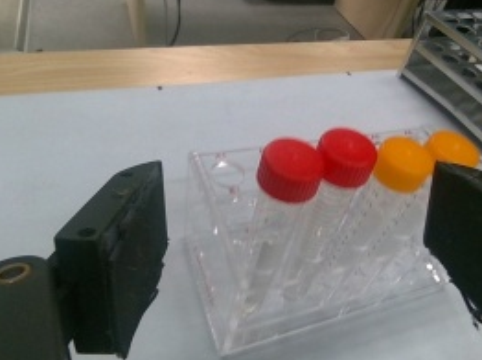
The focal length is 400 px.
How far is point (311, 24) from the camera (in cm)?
214.1
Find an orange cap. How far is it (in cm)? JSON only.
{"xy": [405, 162], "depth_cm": 14.5}
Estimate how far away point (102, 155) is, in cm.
28.8
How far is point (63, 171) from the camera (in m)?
0.272
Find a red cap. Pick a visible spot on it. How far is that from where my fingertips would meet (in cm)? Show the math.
Where the fingertips would meet: pixel (290, 189), depth ≈ 11.2 cm
Red cap: pixel (289, 175), depth ≈ 12.2 cm
Ahead = object depth − fingertip depth = 12.2 − 11.2 = 1.0 cm
Right of the fingertips ≈ 0.1 cm
Down from the fingertips ≈ -0.4 cm
Straight-line distance = √(ahead² + right² + down²) = √(1.0² + 0.1² + (-0.4)²) = 1.1 cm
